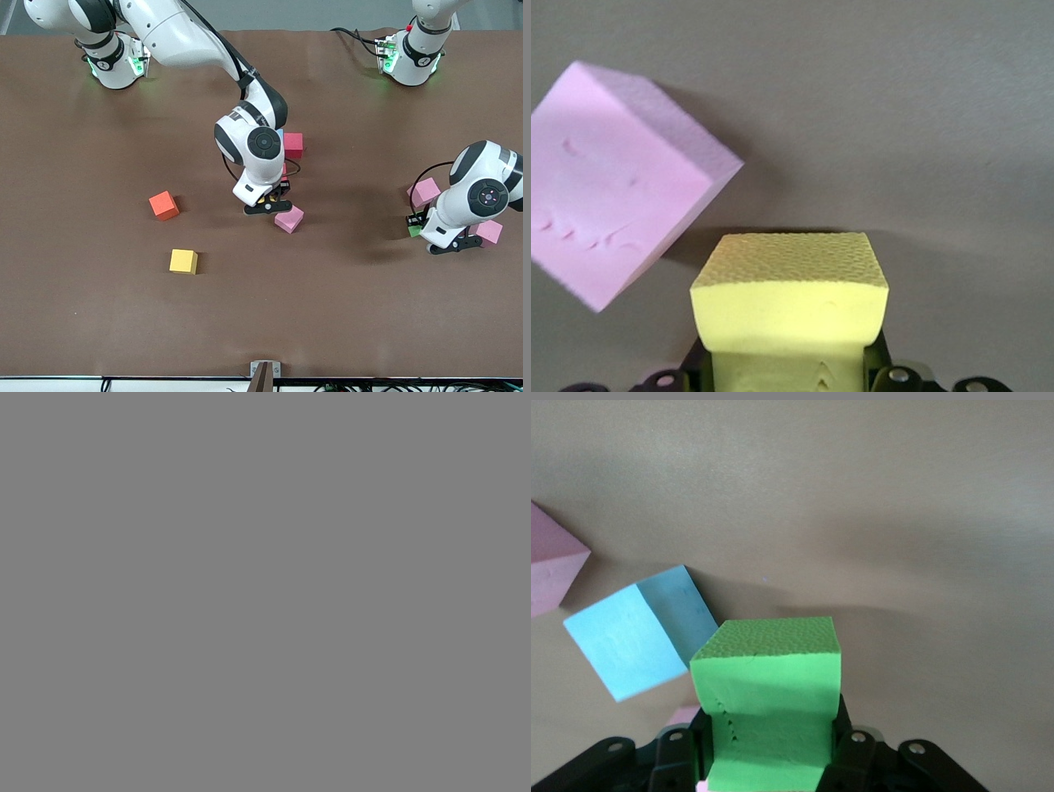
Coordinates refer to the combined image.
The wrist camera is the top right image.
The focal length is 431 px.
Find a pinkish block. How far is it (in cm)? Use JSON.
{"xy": [598, 180], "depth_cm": 14.3}
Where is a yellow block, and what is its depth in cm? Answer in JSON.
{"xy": [793, 292], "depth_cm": 12.9}
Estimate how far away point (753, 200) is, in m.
0.20
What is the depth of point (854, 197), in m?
0.20
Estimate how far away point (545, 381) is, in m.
0.22
